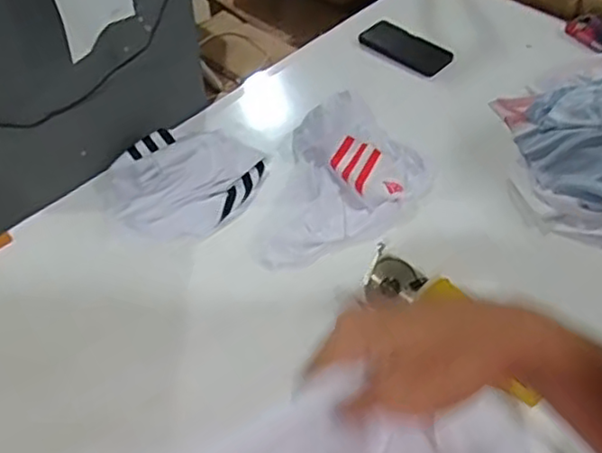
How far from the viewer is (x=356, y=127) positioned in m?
0.990

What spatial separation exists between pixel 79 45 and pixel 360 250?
41.5cm

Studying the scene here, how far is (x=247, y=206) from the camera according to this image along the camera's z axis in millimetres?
919

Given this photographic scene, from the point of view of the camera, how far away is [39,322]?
0.794 m

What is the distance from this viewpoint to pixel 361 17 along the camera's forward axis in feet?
3.933

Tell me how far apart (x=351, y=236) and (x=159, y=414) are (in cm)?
32.5

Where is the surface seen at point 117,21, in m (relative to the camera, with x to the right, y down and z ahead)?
(-0.236, -0.264, 0.860)

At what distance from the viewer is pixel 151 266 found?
85.1 centimetres

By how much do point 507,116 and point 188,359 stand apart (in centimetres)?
63.2

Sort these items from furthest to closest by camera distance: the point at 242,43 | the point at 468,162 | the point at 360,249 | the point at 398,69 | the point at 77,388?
1. the point at 242,43
2. the point at 398,69
3. the point at 468,162
4. the point at 360,249
5. the point at 77,388

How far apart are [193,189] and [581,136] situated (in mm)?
557

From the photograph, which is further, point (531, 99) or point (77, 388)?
point (531, 99)

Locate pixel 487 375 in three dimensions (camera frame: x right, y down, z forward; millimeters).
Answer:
(99, 79, 350)

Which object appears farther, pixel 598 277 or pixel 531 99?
pixel 531 99

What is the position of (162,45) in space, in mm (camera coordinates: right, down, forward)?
(-189, -248, 914)

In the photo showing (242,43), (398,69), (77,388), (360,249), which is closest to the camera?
(77,388)

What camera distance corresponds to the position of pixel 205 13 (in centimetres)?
170.4

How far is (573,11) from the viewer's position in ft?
4.107

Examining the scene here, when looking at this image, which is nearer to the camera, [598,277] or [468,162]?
[598,277]

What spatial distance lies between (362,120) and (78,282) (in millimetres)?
459

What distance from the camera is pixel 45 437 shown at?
25.99 inches

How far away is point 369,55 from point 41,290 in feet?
2.175

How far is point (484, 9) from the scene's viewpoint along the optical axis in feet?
4.135
